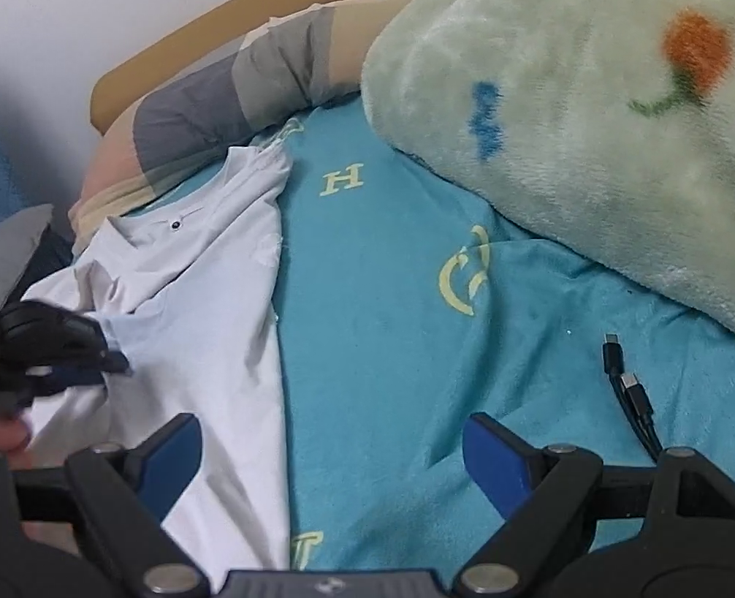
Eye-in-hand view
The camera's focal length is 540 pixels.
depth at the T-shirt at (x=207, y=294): 40.1 cm
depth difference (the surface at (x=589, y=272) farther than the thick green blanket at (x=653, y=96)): 10.2 cm
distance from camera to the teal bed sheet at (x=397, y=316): 33.3 cm
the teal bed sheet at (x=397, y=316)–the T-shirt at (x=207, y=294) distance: 15.6 cm
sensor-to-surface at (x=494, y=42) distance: 30.5 cm
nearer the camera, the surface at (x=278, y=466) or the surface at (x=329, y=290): the surface at (x=278, y=466)
